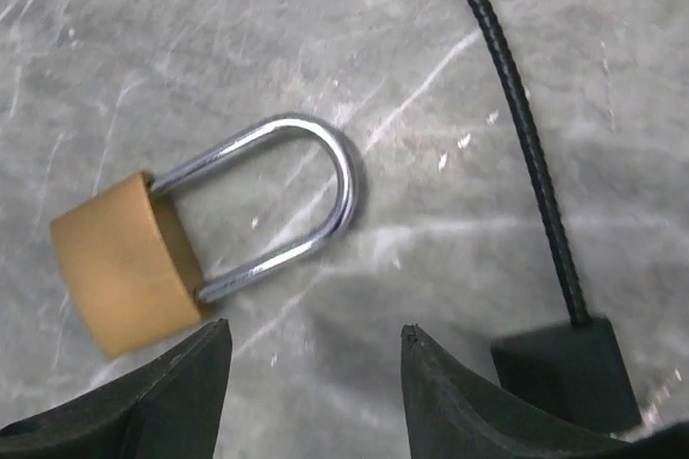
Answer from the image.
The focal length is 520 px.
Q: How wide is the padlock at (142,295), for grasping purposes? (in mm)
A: About 46 millimetres.
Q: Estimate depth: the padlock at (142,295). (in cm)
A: The camera is 17.9 centimetres from the padlock at (142,295).
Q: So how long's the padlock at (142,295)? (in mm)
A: My estimate is 112 millimetres.
